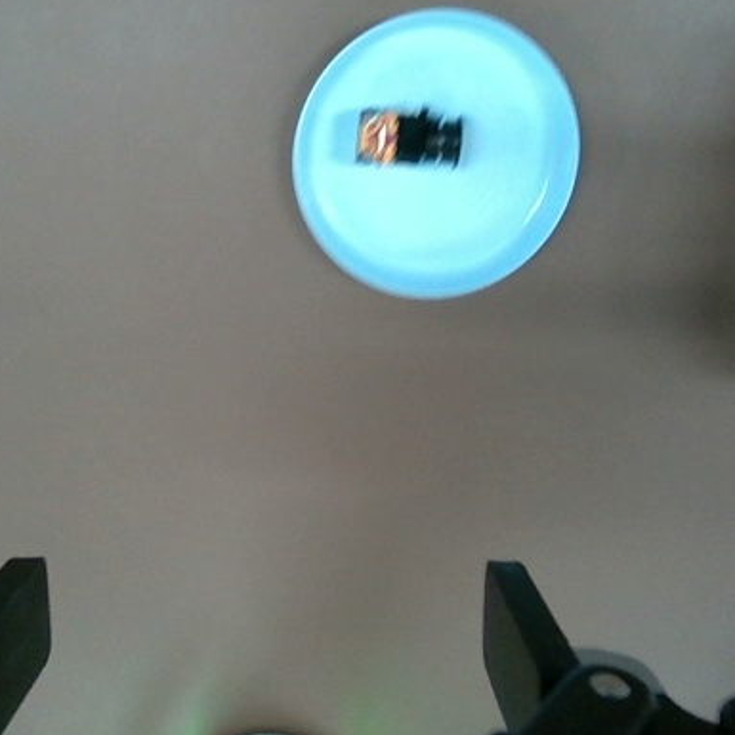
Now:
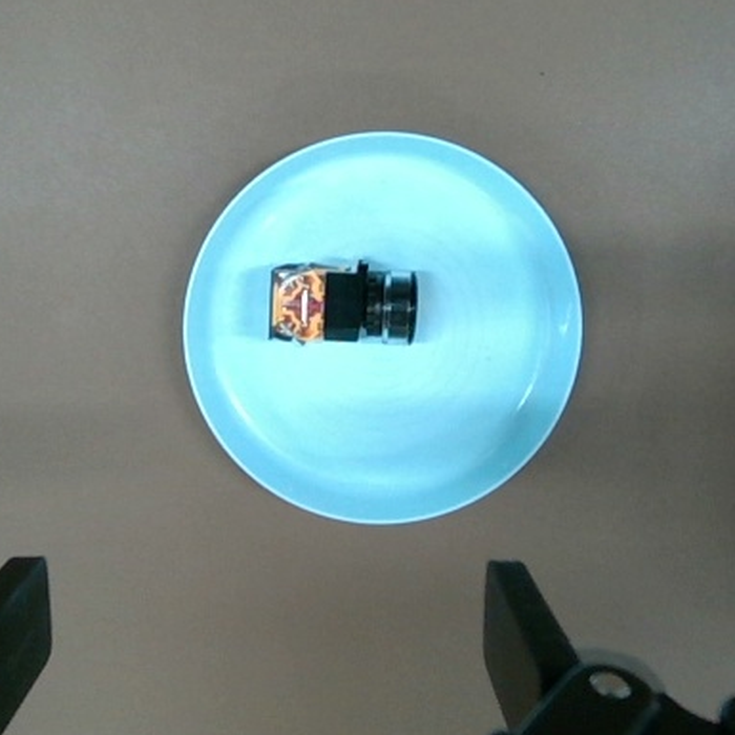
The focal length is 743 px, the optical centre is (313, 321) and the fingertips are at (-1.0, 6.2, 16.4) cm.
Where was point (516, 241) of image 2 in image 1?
[535, 95]
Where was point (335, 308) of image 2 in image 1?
[403, 141]
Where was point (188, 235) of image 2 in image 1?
[297, 86]
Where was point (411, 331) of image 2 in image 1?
[456, 158]
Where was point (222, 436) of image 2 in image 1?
[316, 234]
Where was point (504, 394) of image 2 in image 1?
[520, 207]
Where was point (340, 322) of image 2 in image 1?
[407, 151]
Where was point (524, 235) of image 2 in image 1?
[541, 91]
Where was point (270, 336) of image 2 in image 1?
[356, 161]
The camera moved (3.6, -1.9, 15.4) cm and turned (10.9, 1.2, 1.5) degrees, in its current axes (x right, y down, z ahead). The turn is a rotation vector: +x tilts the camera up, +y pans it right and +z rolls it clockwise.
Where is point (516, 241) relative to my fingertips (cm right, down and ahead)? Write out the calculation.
Match in image 1: (535, 95)
Lens distortion: small, but there's too little parallax to triangulate reliably
Depth by eye ≈ 34.8 cm
Right of the camera = (x − centre x) × depth / focal length = (516 − 313) × 34.8 / 743 = 9.5 cm
Down from the camera = (y − centre y) × depth / focal length = (241 − 321) × 34.8 / 743 = -3.7 cm
Offset = (right, down, depth) − fingertips = (9.5, -3.7, 34.8) − (-1.0, 6.2, 16.4) = (10.5, -9.9, 18.4) cm
Would closing now pinch that exact spot? no
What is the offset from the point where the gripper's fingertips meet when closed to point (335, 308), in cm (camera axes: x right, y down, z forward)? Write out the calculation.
Match in image 1: (403, 141)
Lens distortion: small
Corrected for the turn = (403, 141) rotated by (-10.9, -1.2, -1.5) degrees = (382, 284)
Disparity in x = 382 − 335 = 47 px
Pixels from centre = 382 − 313 = 69 px
Depth = (focal length × move right − pixels from centre × move ahead) / disparity = (743 × 3.6 − 69 × 15.4) / 47 = (2674.8 − 1062.6) / 47 = 1612.2 / 47 = 34.3 cm
Right of the camera = (x − centre x) × depth / focal length = (335 − 313) × 34.3 / 743 = 1.0 cm
Down from the camera = (y − centre y) × depth / focal length = (308 − 321) × 34.3 / 743 = -0.6 cm
Offset = (right, down, depth) − fingertips = (1.0, -0.6, 34.3) − (-1.0, 6.2, 16.4) = (2.0, -6.8, 17.9) cm
Would closing now pinch that exact spot? no
